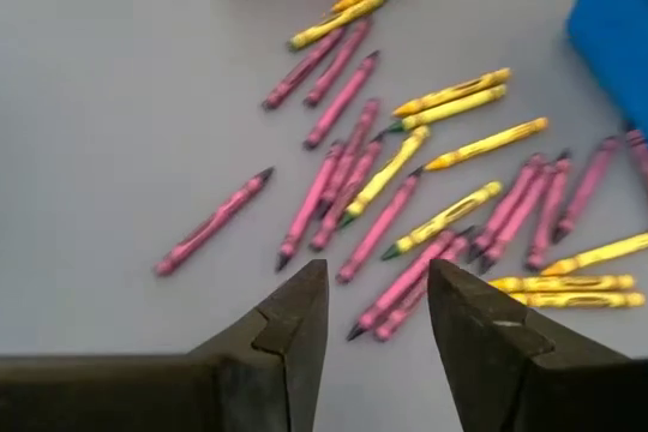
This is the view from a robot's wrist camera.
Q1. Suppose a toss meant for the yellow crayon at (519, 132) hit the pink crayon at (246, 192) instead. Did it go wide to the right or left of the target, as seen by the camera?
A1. Left

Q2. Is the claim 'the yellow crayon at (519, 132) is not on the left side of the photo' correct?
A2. Yes

